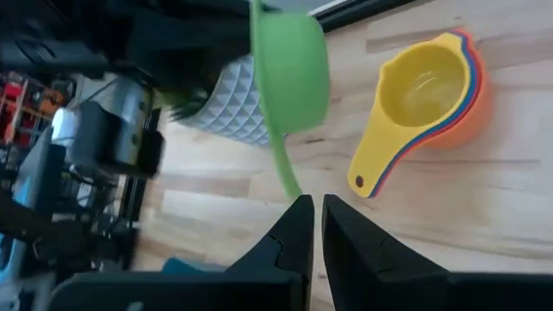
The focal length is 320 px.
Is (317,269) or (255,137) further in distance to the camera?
(255,137)

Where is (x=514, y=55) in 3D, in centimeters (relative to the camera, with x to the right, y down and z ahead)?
(20.0, -8.4, 25.6)

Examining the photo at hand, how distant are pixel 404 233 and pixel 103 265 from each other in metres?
0.69

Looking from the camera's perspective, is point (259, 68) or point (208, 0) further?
point (208, 0)

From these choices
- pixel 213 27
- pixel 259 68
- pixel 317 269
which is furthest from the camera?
pixel 317 269

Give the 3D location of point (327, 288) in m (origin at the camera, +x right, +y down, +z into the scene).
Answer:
(0.055, 0.142, 0.336)

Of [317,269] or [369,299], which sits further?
[317,269]

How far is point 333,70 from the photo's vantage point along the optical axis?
0.40m

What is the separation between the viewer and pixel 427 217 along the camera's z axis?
10.96 inches

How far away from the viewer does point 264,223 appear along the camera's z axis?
1.399ft

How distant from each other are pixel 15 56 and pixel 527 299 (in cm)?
27.1

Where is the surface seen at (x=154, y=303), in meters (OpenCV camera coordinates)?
(-0.013, 0.016, 0.035)

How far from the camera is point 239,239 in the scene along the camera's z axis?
45.7cm

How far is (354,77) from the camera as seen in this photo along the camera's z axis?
1.213 feet

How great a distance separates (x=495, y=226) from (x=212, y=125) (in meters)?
0.29

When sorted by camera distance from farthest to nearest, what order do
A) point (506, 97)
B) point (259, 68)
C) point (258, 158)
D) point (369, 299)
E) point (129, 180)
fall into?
point (129, 180)
point (258, 158)
point (506, 97)
point (259, 68)
point (369, 299)

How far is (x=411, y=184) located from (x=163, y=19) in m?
0.25

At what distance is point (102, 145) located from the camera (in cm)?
17.2

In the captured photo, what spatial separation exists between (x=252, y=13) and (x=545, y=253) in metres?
0.26

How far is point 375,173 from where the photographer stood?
10.39 inches

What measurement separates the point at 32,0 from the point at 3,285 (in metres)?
1.15

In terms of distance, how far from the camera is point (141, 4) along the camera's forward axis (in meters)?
0.18

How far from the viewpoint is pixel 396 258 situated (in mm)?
63
